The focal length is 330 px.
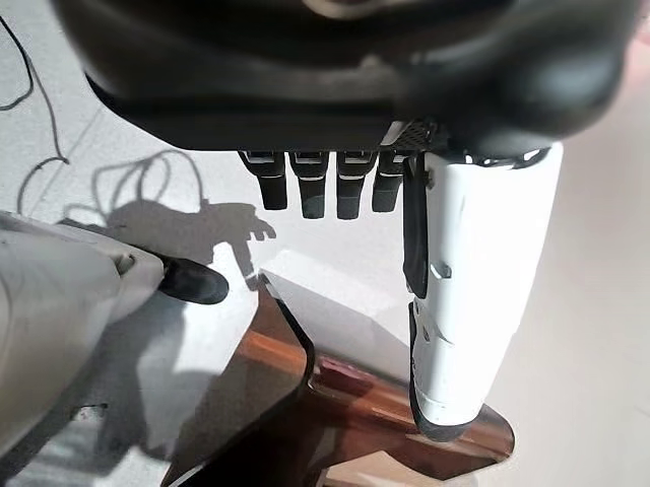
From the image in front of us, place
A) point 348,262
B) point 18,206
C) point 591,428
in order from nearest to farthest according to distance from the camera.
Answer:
1. point 18,206
2. point 348,262
3. point 591,428

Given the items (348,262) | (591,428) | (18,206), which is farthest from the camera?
(591,428)

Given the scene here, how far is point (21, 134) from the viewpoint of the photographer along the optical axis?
47.8 centimetres

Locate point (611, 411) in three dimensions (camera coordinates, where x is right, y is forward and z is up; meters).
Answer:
(0.827, 0.992, -0.514)

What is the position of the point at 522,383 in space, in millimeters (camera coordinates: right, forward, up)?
(480, 856, -369)

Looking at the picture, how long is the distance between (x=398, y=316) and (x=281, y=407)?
19.08 inches

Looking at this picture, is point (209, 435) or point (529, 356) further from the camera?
point (529, 356)

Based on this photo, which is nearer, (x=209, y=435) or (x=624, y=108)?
(x=209, y=435)

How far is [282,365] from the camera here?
60.3 cm

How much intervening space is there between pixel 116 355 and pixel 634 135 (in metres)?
1.62

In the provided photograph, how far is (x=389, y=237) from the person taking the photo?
2.385ft

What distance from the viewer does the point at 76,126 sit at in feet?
1.65

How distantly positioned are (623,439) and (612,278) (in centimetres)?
49.0

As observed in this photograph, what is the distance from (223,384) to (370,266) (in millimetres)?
353

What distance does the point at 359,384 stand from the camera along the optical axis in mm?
258

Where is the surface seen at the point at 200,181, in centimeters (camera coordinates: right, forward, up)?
(-23.6, 57.4, 10.3)

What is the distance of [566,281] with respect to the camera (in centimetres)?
95.5

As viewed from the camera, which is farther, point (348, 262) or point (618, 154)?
point (618, 154)

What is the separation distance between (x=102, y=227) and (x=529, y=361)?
1.00m

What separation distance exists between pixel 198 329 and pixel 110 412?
0.16m

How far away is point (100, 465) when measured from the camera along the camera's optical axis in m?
0.48

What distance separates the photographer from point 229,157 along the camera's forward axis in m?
0.60

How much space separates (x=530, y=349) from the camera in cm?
87.5
